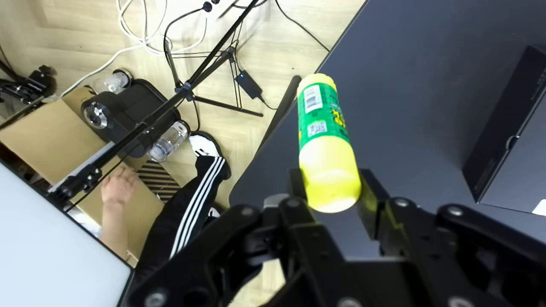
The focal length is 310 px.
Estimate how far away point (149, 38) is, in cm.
130.8
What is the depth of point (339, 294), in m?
0.072
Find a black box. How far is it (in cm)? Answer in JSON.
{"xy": [514, 149], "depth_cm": 38.7}
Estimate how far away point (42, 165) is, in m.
1.187
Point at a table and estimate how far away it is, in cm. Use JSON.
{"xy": [410, 106], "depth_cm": 46.5}
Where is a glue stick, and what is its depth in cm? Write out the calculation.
Location: (326, 140)
Endpoints: (299, 149), (348, 138)
Span in pixels = sqrt((348 - 299)^2 + (149 - 138)^2) = 50 px
Actual span: about 2.7 cm
Distance from the camera = focal length * actual span / span in pixels = 310 * 2.7 / 50 = 16.7 cm
